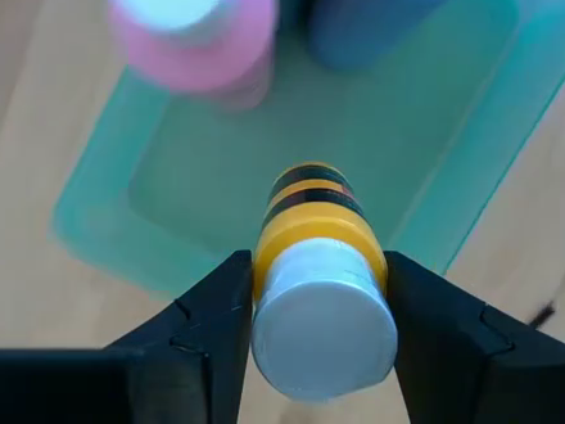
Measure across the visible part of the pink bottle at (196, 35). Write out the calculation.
Real size: about 4.6 cm
Endpoints: (116, 35), (272, 35)
Size in pixels = 272 - 116 = 156 px
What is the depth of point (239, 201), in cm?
26.7
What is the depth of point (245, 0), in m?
0.114
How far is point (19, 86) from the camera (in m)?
0.255
